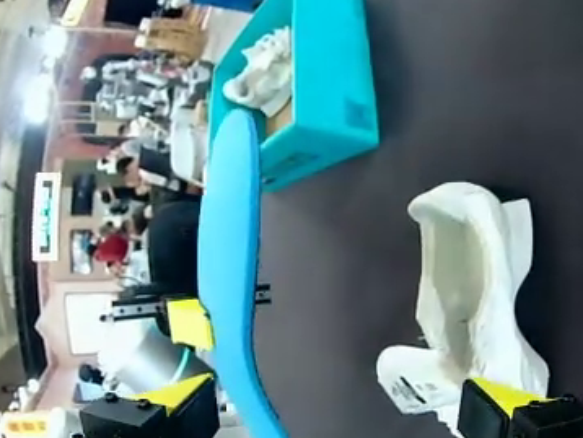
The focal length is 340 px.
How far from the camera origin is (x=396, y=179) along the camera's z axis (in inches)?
17.47

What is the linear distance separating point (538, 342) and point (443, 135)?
0.260 meters

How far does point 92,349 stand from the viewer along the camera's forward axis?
5.661 metres

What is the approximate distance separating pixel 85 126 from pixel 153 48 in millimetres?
2374

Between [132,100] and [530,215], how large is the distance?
491.9cm

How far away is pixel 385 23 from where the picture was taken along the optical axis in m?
0.465

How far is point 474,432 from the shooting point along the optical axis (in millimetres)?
80

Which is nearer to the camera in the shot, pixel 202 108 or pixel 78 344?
pixel 202 108

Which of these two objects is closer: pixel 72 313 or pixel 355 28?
pixel 355 28

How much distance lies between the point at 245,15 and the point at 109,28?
11.640 feet

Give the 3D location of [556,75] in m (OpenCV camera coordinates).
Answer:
(0.256, -0.157, 0.248)

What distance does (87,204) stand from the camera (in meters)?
5.847

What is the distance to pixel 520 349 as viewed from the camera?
237 mm

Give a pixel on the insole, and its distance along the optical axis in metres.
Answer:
(230,264), 0.158 metres

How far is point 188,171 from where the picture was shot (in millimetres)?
1907

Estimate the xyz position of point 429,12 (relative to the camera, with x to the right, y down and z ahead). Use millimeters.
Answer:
(178, -298, 391)

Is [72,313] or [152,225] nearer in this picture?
[152,225]

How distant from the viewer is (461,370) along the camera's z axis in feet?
0.854
